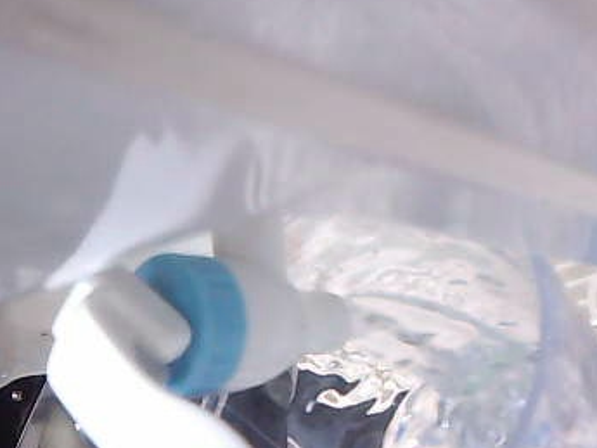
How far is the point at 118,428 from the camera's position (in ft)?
0.351

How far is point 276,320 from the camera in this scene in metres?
0.142

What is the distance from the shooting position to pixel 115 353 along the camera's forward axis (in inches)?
4.38

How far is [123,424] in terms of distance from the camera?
0.349 feet

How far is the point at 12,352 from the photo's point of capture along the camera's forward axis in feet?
0.714

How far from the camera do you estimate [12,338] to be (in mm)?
217

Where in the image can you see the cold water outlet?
(196, 324)

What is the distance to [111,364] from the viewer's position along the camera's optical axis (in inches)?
4.35

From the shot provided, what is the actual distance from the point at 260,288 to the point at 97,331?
0.114 feet

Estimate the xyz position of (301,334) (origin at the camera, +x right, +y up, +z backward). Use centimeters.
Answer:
(0.1, -2.1, -14.9)

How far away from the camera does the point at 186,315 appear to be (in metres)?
0.129

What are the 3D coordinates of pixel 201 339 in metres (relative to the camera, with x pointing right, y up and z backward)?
(-0.016, -0.019, -0.128)
